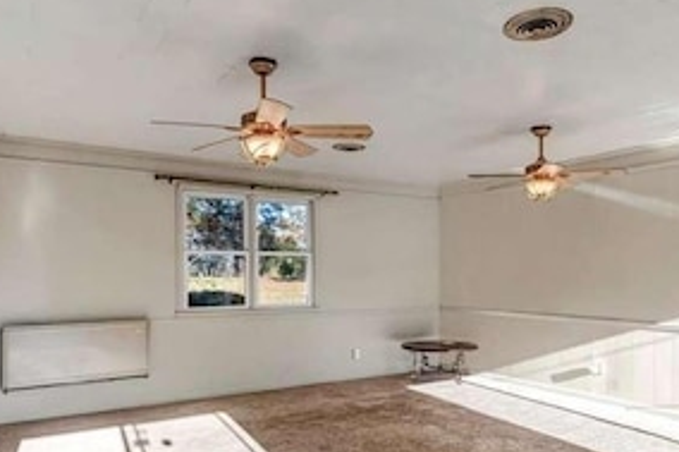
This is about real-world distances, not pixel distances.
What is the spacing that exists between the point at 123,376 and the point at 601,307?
502 cm

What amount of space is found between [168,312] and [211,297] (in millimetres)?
518

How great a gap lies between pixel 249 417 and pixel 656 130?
14.7ft

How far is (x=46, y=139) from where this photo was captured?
17.2 feet

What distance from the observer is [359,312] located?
7231mm

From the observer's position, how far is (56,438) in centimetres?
454

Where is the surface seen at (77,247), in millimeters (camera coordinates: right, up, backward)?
(-2533, -237, -5385)

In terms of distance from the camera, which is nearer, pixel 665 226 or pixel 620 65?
pixel 620 65

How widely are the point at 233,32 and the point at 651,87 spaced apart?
9.01ft

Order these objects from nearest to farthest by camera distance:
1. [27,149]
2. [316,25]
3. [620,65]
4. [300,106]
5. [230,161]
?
1. [316,25]
2. [620,65]
3. [300,106]
4. [27,149]
5. [230,161]

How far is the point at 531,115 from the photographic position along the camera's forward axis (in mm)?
4413

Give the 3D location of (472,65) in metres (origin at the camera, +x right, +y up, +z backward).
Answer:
(0.80, 0.94, -3.37)

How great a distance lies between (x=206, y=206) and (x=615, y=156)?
4389 millimetres

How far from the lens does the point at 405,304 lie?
7689 mm

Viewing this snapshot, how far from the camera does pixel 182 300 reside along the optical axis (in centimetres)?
592

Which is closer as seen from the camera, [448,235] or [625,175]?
[625,175]

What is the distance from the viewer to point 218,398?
19.5 feet

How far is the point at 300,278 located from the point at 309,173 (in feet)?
4.25

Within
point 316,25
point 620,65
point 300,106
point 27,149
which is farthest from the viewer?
point 27,149

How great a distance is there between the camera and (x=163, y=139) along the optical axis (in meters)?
5.22

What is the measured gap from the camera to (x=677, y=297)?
5140 mm

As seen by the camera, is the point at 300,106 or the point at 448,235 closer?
the point at 300,106

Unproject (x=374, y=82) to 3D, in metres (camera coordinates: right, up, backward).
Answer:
(0.23, 0.91, -3.66)
